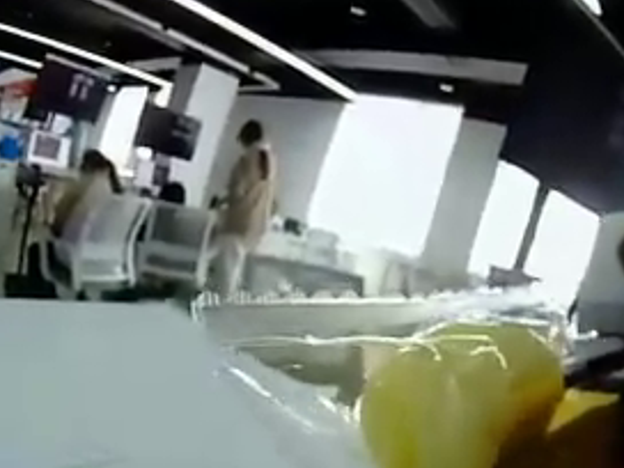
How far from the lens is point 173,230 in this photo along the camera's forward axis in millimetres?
2960

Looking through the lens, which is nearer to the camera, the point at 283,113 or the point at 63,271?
the point at 63,271

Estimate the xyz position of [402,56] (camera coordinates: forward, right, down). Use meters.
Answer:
(3.926, 0.709, -1.530)

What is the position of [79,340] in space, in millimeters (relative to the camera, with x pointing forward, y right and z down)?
(793, -432, 177)

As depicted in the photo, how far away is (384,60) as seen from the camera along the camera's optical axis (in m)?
4.16

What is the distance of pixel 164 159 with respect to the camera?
3519 mm

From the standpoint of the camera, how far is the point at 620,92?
755mm

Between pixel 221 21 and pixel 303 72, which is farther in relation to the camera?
pixel 303 72

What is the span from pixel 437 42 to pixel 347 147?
180.3 cm

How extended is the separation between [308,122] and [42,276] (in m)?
3.77

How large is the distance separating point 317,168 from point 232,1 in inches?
82.35

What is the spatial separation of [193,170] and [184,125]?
235.4cm

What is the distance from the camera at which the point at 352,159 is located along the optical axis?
17.069ft

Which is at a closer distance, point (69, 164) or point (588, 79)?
point (588, 79)

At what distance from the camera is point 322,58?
15.039 ft

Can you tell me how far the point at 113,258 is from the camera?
256.8 centimetres

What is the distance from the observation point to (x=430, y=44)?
12.208 feet
